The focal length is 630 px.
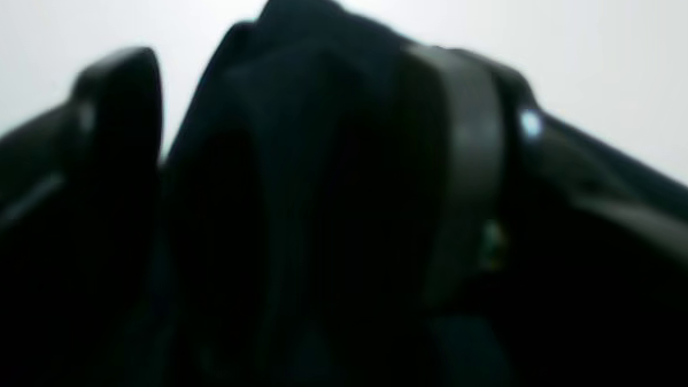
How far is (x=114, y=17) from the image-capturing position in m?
0.143

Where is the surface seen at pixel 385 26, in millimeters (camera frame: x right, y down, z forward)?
(10, -44, 161)

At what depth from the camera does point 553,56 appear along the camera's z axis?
17.3cm

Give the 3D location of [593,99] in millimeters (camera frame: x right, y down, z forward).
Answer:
(67, -26, 174)

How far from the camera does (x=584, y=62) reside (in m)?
0.175

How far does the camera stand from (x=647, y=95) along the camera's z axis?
0.586 ft

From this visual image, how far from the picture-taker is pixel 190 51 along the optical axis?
14.7 centimetres

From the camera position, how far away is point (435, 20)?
16.5 centimetres

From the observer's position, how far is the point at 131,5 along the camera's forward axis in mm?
145

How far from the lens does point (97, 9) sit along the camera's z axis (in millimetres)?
142

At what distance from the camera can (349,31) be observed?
0.516 feet
